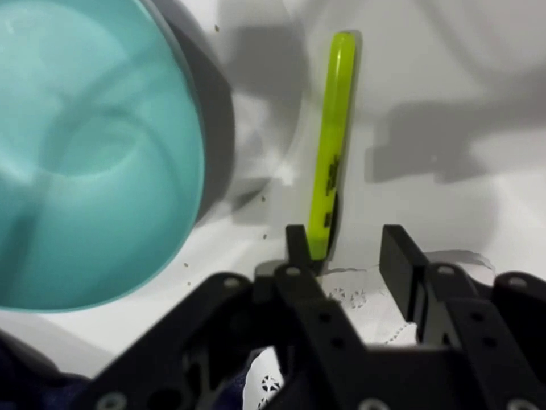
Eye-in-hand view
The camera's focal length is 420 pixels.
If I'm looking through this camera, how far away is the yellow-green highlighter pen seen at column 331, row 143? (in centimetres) approximately 22.0 cm
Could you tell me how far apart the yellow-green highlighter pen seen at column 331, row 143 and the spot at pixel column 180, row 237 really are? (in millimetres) approximately 93 mm
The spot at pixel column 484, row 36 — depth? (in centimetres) approximately 20.5 cm
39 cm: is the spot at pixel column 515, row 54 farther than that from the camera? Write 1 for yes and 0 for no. 0
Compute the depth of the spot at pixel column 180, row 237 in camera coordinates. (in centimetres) approximately 18.2 cm
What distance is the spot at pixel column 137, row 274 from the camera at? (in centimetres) approximately 19.6 cm
